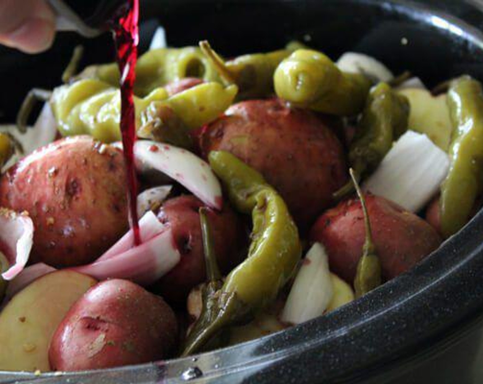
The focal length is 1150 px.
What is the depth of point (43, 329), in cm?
44.7
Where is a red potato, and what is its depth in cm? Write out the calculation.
Pixel: (284, 152)
Edges: (226, 112), (337, 189)
Apparent span = sqrt((337 - 226)^2 + (189 - 112)^2) = 135 px
Real span ≈ 6.0 cm
Distance from the camera = focal length * real span / apparent span = 1150 * 6.0 / 135 = 51.1 cm
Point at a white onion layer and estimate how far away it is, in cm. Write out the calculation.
Pixel: (180, 169)
Edges: (136, 143), (221, 194)
Apparent span = sqrt((221 - 136)^2 + (194 - 143)^2) = 99 px
Real span ≈ 4.2 cm
Distance from the camera = focal length * real span / apparent span = 1150 * 4.2 / 99 = 48.8 cm
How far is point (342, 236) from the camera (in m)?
0.480
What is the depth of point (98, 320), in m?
0.429
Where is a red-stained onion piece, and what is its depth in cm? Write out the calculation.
Pixel: (138, 261)
Edges: (73, 270), (177, 251)
Apparent span = sqrt((177 - 73)^2 + (270 - 251)^2) = 106 px
Real span ≈ 4.3 cm
Distance from the camera = focal length * real span / apparent span = 1150 * 4.3 / 106 = 46.7 cm
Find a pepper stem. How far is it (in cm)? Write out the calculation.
Pixel: (369, 253)
Edges: (351, 168), (369, 290)
Apparent span = sqrt((369 - 351)^2 + (290 - 168)^2) = 123 px
Real span ≈ 4.9 cm
Distance from the camera = focal length * real span / apparent span = 1150 * 4.9 / 123 = 45.8 cm
